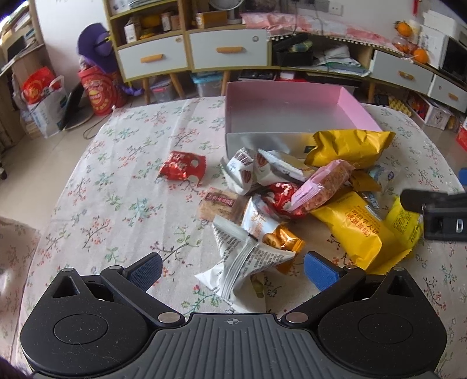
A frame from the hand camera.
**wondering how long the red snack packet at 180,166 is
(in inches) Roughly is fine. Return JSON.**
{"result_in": 2}

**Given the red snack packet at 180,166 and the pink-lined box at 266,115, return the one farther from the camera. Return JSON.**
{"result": "pink-lined box"}

